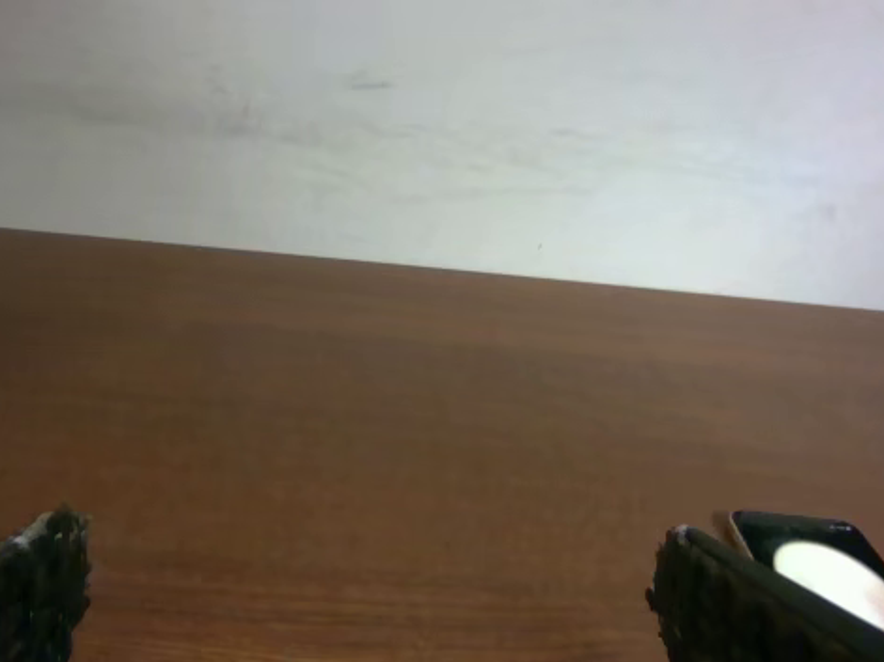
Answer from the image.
Question: how far ahead of the gripper tips is the phone along its axis
Answer: Looking down the gripper's axis, the fingertips are behind the phone by 7 inches.

Question: how do i move the hand so it points straight at the phone, left/right and up/down
Answer: The sideways and vertical offset from the gripper's axis to the phone is 9 inches to the right and 7 inches down.

